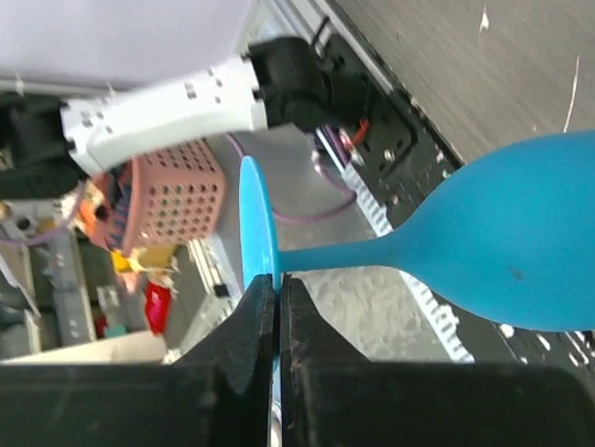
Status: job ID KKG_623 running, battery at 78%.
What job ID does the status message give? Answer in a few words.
KKG_623
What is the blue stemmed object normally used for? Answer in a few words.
drinking beverages
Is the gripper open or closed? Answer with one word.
closed
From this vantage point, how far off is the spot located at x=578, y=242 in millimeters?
156 millimetres
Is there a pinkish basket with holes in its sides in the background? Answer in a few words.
yes, there is
